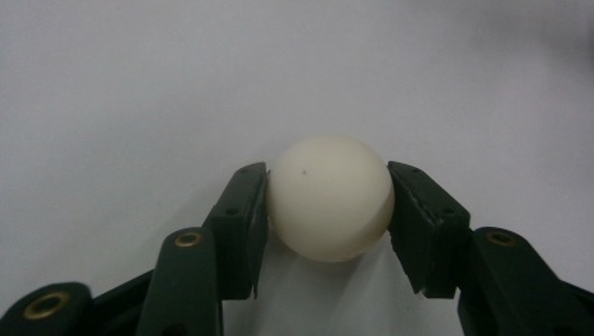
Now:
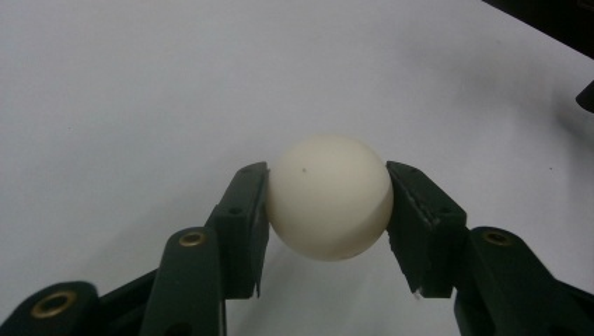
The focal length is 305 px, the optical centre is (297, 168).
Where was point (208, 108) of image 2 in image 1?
[169, 73]
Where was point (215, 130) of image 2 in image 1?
[177, 98]
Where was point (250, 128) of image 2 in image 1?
[221, 91]
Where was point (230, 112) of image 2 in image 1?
[197, 76]
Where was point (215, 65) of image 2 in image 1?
[178, 25]
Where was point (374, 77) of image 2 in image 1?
[372, 26]
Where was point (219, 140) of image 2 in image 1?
[182, 109]
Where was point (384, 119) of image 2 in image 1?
[387, 71]
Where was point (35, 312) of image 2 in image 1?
on the gripper
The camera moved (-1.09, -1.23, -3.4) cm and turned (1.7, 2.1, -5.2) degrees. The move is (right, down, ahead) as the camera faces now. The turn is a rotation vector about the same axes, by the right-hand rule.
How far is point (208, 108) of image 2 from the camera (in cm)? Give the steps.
In image 1: (169, 73)
Lens distortion: small
With the camera's turn undone = (169, 73) rotated by (-1.7, -2.1, 5.2) degrees = (166, 70)
Shift in x = 166 - 208 = -42 px
Pixels from centre = 166 - 297 = -131 px
Depth = (focal length × move right - pixels from centre × move ahead) / shift = (305 × (-1.09) - (-131) × (-3.4)) / (-42) = (-332.45 - 445.4) / (-42) = -777.85 / (-42) = 18.5 cm
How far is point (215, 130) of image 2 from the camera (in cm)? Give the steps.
In image 1: (177, 98)
Lens distortion: small
With the camera's turn undone = (177, 98) rotated by (-1.7, -2.1, 5.2) degrees = (171, 95)
Shift in x = 171 - 215 = -44 px
Pixels from centre = 171 - 297 = -126 px
Depth = (focal length × move right - pixels from centre × move ahead) / shift = (305 × (-1.09) - (-126) × (-3.4)) / (-44) = (-332.45 - 428.4) / (-44) = -760.85 / (-44) = 17.3 cm
